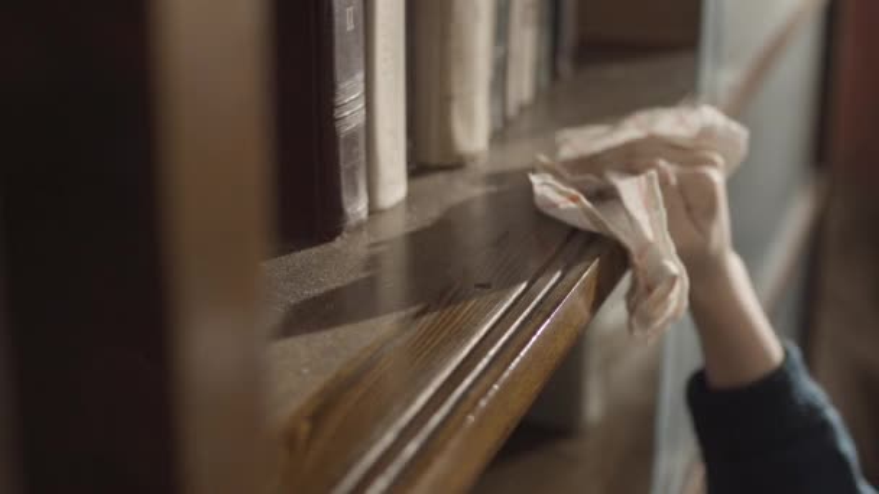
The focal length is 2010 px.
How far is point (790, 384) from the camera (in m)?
2.07
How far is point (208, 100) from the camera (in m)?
1.09
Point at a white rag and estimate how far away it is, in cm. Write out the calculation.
Position in the image: (638, 197)
Opposite edges: (629, 327), (646, 110)
Span in pixels = √((646 - 629)² + (327 - 110)²) = 218 px
Physical span ≈ 19.0 cm
Depth = focal length · physical span / span in pixels = 2010 · 19.0 / 218 = 175.2 cm
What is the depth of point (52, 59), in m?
1.07
